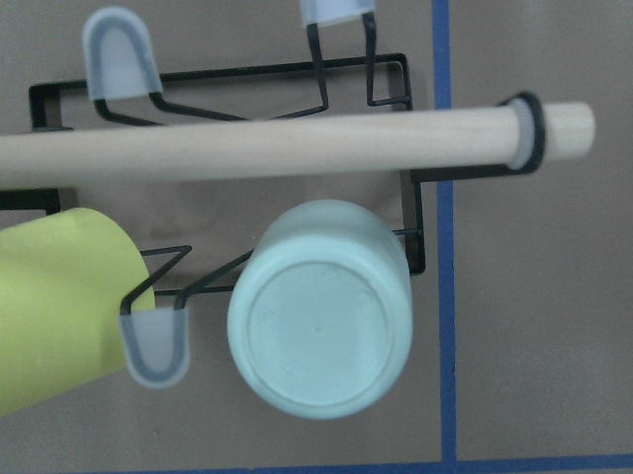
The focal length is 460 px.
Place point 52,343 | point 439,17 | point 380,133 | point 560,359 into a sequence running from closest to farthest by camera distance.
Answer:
point 380,133 < point 52,343 < point 439,17 < point 560,359

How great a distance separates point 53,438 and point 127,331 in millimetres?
236

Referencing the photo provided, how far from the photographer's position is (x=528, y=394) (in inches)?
11.91

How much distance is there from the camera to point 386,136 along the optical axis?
0.114 meters

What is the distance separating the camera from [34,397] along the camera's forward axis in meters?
0.164

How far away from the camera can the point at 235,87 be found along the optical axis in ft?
0.939

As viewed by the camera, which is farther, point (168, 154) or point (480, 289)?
point (480, 289)

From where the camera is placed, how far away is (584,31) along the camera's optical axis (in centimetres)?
27.8

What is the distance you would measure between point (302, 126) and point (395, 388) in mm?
235

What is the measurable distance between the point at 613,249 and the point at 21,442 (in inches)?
16.38

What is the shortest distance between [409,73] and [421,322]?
0.518 ft

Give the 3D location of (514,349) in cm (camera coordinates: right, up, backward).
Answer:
(12.9, -7.2, -30.0)

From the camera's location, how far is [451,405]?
305mm

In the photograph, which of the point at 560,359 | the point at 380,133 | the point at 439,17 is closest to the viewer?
the point at 380,133

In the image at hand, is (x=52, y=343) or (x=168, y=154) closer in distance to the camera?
(x=168, y=154)

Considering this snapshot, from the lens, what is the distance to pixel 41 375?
16.0 centimetres

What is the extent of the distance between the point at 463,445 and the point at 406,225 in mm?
155

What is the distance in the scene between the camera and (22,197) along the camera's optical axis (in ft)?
0.860

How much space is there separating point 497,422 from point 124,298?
0.252m

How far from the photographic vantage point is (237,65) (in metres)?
0.285

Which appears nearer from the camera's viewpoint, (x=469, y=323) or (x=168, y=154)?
(x=168, y=154)

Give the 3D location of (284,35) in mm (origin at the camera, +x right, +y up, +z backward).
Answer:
(-20, 126, -282)

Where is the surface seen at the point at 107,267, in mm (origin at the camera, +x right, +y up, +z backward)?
(-84, -11, -185)
